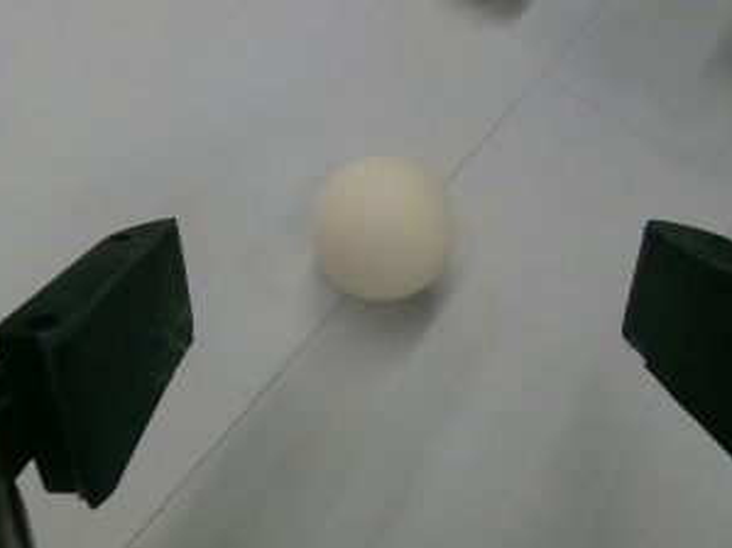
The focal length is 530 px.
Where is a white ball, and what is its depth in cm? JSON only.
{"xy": [383, 218], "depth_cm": 13.2}
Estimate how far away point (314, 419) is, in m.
0.142
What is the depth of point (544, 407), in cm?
15.2
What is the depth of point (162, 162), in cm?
17.5
